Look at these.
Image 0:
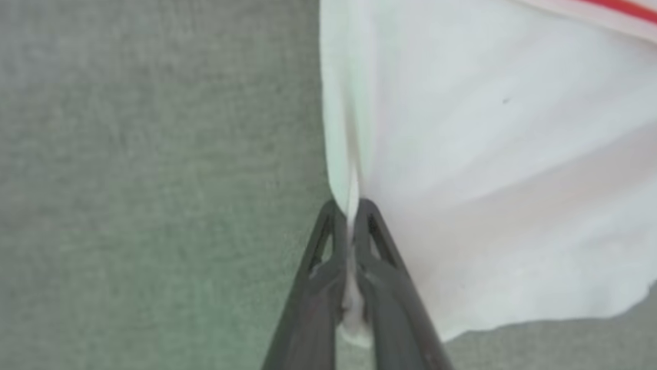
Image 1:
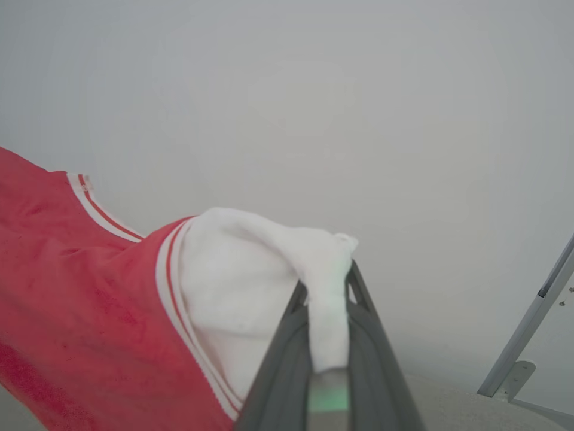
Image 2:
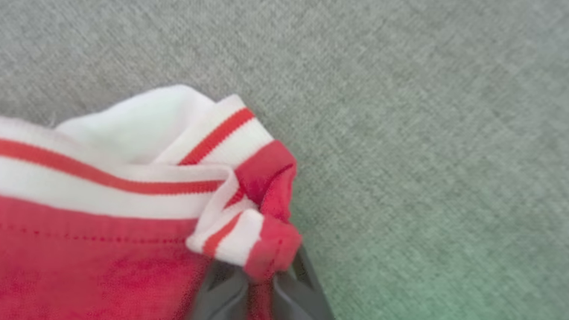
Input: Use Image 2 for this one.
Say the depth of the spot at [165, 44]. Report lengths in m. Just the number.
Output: 0.10
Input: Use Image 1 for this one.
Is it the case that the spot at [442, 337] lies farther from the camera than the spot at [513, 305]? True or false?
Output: True.
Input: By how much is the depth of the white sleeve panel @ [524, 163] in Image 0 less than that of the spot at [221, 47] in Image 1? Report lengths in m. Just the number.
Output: 0.32
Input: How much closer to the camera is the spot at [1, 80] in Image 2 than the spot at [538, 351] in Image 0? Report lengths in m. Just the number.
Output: 0.02
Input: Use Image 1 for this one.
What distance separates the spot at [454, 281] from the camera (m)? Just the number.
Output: 0.46
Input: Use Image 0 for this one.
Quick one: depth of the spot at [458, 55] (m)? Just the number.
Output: 0.09
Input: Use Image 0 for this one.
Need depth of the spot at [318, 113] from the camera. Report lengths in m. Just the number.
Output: 0.09
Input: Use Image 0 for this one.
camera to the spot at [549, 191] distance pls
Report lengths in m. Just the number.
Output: 0.10
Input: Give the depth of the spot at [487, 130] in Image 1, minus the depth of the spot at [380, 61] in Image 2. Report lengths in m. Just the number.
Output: 0.26
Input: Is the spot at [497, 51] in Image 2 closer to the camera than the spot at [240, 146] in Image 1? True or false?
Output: True.
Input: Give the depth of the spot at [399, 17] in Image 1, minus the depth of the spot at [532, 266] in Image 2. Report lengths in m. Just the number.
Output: 0.25
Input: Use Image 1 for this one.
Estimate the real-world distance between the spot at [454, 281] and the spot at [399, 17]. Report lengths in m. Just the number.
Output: 0.40
